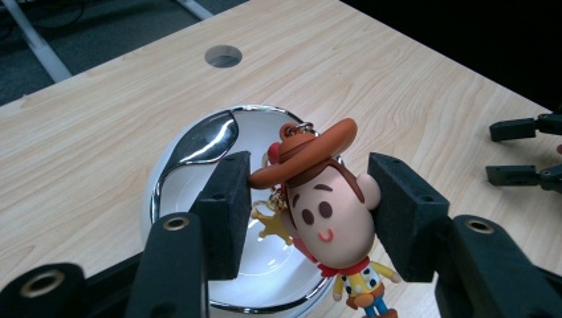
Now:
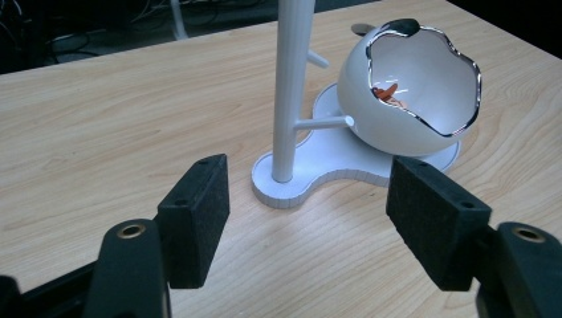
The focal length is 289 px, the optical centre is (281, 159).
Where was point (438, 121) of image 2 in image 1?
hidden
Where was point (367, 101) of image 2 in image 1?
hidden
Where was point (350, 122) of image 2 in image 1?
out of view
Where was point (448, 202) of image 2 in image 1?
on the gripper
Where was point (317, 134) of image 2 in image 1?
hidden
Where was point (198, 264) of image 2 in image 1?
on the gripper
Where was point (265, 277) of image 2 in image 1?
out of view
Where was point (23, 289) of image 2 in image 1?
out of view
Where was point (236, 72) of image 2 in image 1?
[30, 179]
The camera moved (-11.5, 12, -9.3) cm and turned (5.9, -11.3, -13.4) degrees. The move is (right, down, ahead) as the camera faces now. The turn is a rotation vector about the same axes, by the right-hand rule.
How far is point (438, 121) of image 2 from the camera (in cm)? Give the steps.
Match in image 1: hidden, so can't triangulate
Depth ≈ 30.6 cm
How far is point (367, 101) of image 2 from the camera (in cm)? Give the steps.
Match in image 1: hidden, so can't triangulate
Depth ≈ 24.3 cm
